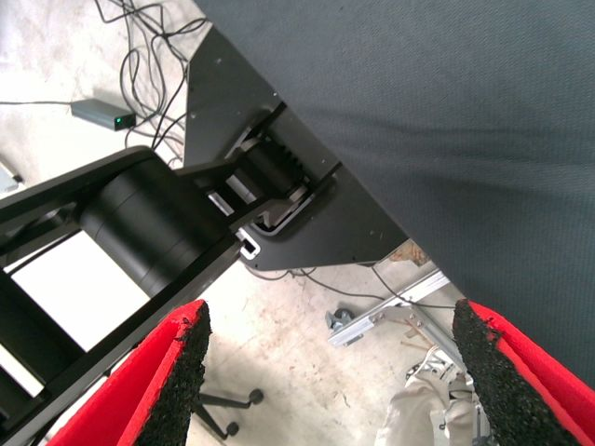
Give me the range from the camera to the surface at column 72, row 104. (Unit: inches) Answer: 57.3
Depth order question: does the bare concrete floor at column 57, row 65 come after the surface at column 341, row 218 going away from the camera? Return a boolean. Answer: true
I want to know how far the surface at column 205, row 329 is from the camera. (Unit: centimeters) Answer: 9.0
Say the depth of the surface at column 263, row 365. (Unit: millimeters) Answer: 1762
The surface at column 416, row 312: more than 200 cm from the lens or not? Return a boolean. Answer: false
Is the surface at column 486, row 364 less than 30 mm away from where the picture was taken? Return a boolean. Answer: false
